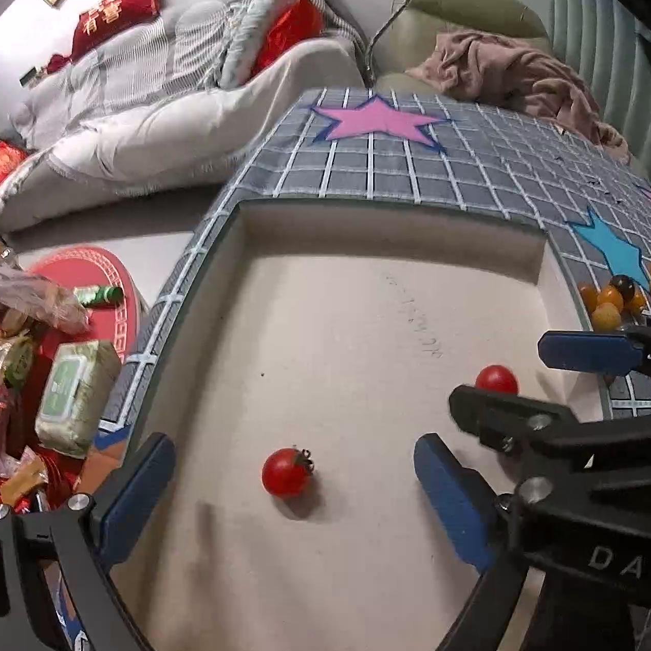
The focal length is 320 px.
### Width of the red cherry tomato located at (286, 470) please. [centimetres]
1.8

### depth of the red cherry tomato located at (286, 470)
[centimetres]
11.4

